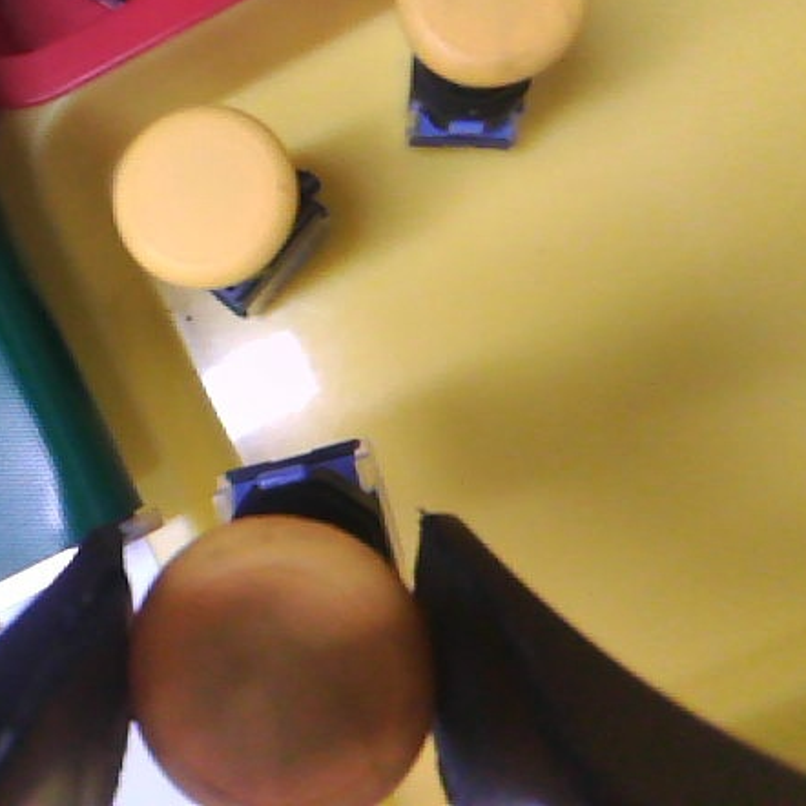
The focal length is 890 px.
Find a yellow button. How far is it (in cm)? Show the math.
Position in the image: (493, 2)
Opposite edges: (398, 9), (586, 9)
Size in pixels = 586 − 398 = 188 px
True size ≈ 3.7 cm
Distance from the camera = focal length × true size ÷ size in pixels = 890 × 3.7 ÷ 188 = 17.5 cm
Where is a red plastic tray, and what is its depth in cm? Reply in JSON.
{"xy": [13, 35], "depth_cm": 26.4}
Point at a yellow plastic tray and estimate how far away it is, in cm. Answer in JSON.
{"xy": [582, 332], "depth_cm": 24.6}
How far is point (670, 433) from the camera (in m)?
0.242
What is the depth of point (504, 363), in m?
0.248
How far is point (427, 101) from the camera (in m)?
0.224
